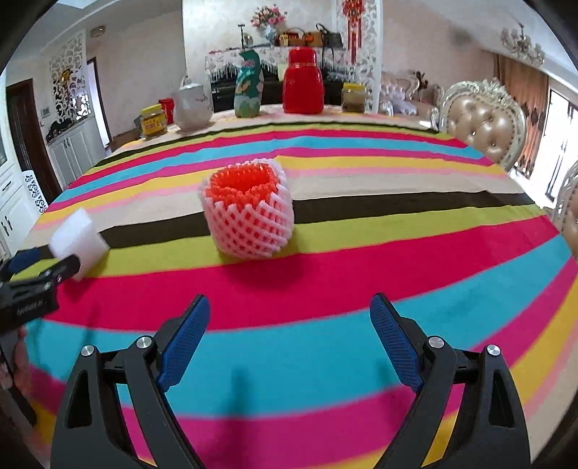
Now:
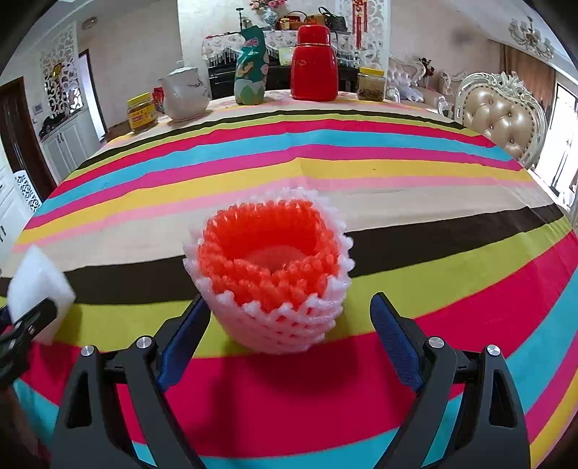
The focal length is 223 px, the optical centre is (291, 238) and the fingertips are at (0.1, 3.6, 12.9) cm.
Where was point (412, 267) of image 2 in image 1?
[355, 220]
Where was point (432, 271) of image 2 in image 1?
[371, 222]
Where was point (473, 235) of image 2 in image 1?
[418, 205]
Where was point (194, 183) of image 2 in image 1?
[201, 174]
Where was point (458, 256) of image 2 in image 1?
[398, 215]
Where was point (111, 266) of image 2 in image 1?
[136, 225]
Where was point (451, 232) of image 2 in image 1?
[396, 202]
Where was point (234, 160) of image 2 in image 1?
[232, 159]
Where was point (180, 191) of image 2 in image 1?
[190, 179]
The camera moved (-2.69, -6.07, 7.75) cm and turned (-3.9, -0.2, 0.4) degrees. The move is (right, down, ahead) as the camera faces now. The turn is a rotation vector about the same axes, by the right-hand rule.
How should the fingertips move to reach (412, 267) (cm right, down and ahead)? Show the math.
Match in image 1: (355, 220)
Lens distortion: too large to triangulate
Estimated depth ≈ 16.0 cm
Right of the camera ≈ 9.8 cm
Down from the camera ≈ 2.4 cm
From the fingertips = (right, down, depth) - fingertips = (9.8, 2.4, 16.0) - (0.1, 3.6, 12.9) = (9.7, -1.2, 3.1) cm
Would closing now pinch that exact spot? no
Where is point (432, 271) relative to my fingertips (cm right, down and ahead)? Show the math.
Match in image 1: (371, 222)
Lens distortion: too large to triangulate
Estimated depth ≈ 15.6 cm
Right of the camera ≈ 11.7 cm
Down from the camera ≈ 2.7 cm
From the fingertips = (right, down, depth) - fingertips = (11.7, 2.7, 15.6) - (0.1, 3.6, 12.9) = (11.6, -0.9, 2.7) cm
Would closing now pinch that exact spot? no
